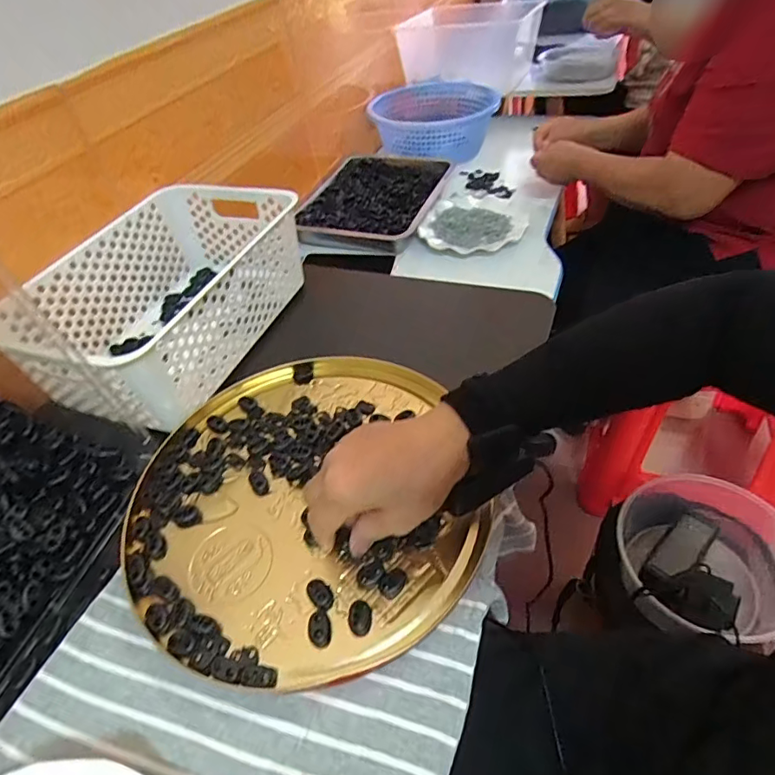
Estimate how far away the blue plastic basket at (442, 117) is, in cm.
112.6
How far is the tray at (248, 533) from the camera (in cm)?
43.1
